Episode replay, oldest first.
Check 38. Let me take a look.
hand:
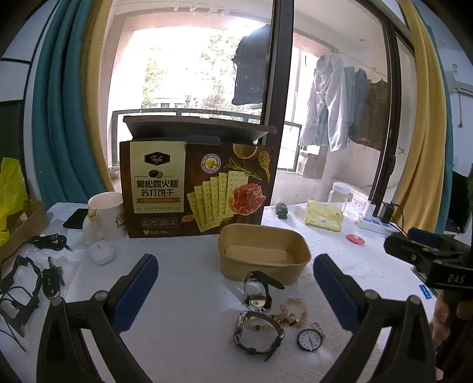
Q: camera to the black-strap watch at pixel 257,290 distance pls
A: Around 26.3 cm.
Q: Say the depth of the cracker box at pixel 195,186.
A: Around 36.8 cm.
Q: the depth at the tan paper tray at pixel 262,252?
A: Around 37.2 cm.
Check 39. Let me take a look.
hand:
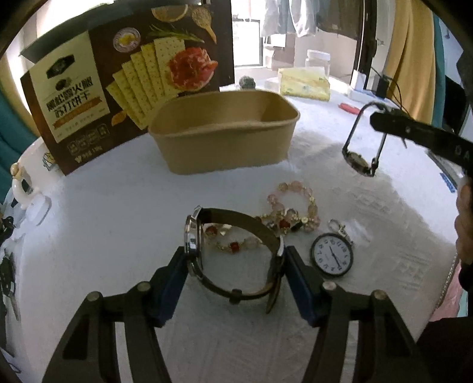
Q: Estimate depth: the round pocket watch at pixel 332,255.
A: Around 12.9 cm.
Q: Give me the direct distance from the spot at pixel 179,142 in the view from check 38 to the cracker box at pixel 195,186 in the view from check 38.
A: Around 9.7 cm.
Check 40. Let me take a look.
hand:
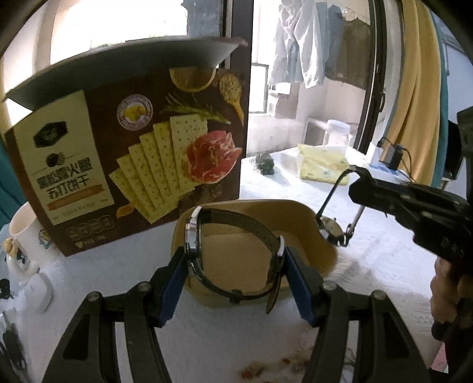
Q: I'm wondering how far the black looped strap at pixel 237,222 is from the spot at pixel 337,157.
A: Around 33.5 cm.
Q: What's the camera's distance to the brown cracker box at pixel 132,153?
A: Around 18.5 cm.
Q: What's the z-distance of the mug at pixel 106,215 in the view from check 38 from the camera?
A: Around 31.3 cm.
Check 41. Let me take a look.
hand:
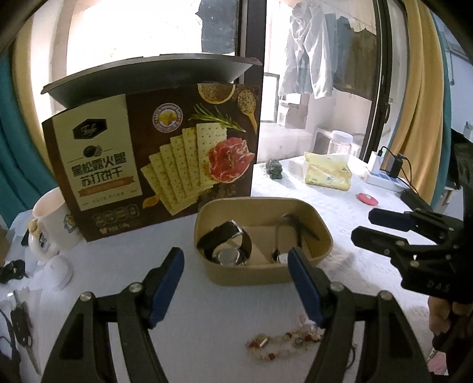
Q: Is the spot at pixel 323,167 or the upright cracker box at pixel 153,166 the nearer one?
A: The upright cracker box at pixel 153,166.
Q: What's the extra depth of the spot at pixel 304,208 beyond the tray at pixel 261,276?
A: Around 7.6 cm.
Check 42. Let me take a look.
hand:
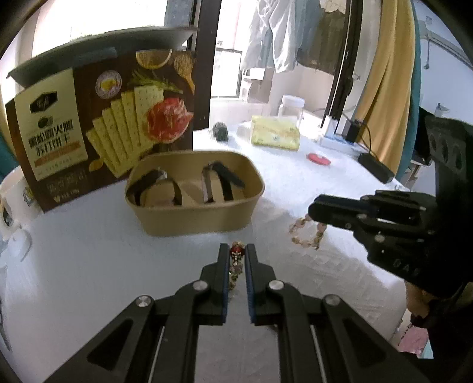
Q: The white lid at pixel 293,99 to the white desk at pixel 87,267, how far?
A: Around 56.6 cm.
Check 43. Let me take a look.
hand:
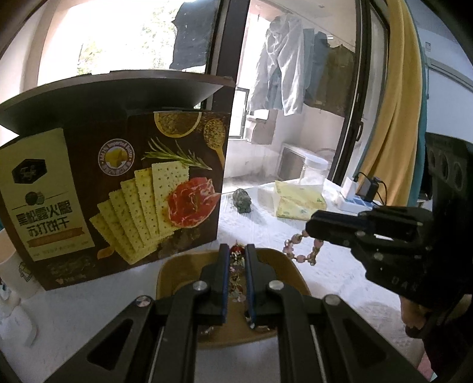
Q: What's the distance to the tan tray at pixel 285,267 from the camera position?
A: Around 22.6 cm.
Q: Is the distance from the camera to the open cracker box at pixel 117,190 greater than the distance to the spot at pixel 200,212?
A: No.
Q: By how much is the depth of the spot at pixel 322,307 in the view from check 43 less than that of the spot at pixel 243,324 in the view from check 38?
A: 13.4 cm.
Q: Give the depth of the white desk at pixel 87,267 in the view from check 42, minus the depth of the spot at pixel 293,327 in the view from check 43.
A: 10.1 cm.
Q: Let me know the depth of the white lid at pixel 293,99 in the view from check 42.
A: Around 44.9 cm.
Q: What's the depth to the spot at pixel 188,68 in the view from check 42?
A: Around 24.3 cm.
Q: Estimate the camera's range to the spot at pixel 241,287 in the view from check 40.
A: Around 18.4 cm.
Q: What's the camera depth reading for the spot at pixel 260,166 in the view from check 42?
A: Around 35.9 cm.
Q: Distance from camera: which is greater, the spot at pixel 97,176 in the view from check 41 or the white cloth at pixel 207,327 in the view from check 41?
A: The spot at pixel 97,176 in the view from check 41.
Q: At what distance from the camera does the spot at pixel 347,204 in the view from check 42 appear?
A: Around 13.7 cm.
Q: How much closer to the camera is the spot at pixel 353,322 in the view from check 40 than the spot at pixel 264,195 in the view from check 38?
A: 29.5 cm.
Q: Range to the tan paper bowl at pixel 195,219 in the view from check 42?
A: Around 19.6 cm.
